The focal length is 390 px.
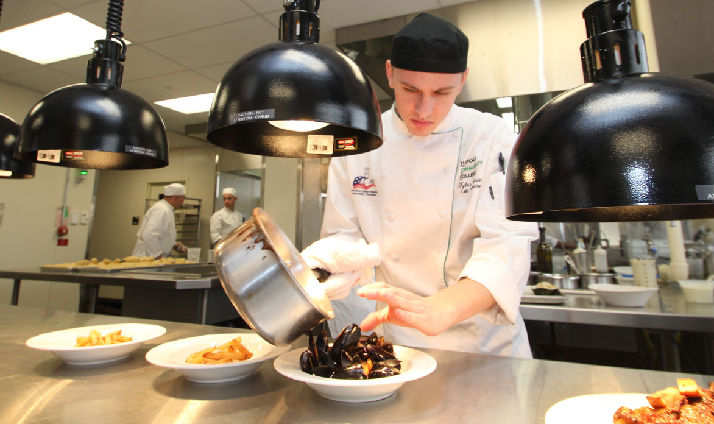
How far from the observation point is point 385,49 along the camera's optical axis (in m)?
2.94

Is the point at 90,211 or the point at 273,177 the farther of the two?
the point at 90,211

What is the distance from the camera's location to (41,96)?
185 inches

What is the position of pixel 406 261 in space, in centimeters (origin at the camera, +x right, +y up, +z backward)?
(19, -19, -148)

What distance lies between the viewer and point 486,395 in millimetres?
737

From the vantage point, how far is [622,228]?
303 cm

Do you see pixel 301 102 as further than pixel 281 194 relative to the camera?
No

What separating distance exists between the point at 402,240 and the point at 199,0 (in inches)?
96.3

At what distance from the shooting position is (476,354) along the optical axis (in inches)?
39.5

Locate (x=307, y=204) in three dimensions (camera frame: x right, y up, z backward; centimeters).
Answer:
(-54, 8, -427)

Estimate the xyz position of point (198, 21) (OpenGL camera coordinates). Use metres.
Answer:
(-1.24, 1.49, -3.01)

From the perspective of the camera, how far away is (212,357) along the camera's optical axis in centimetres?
82

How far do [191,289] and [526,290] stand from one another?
2.18m

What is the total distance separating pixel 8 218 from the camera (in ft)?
14.6

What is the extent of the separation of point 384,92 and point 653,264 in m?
2.67

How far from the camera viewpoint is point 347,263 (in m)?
0.95

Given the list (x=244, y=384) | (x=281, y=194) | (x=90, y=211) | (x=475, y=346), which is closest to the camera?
(x=244, y=384)

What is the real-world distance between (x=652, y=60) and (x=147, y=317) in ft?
12.2

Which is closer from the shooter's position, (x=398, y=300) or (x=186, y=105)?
(x=398, y=300)

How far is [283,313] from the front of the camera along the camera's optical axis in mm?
599

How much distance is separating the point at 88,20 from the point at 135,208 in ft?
16.2

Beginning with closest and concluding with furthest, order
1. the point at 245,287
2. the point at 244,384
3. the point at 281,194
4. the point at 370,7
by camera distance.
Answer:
the point at 245,287, the point at 244,384, the point at 370,7, the point at 281,194

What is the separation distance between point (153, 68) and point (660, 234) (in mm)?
4727
